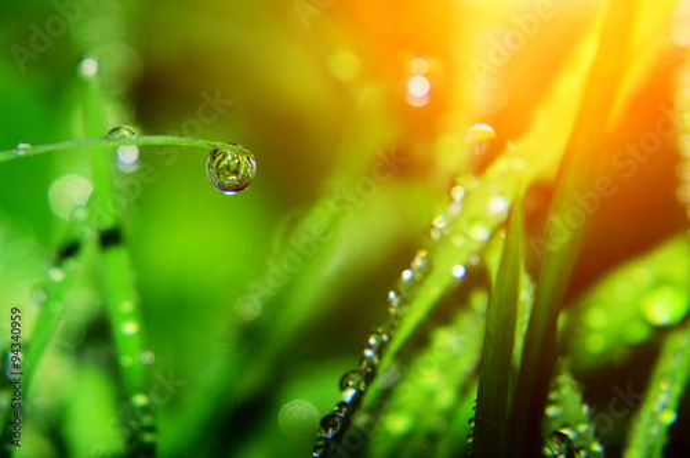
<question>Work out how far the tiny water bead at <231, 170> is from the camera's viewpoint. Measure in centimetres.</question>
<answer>5.1</answer>
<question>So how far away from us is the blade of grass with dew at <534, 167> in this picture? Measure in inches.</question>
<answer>2.1</answer>
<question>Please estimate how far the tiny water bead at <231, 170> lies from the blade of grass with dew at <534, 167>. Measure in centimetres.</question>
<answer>1.7</answer>
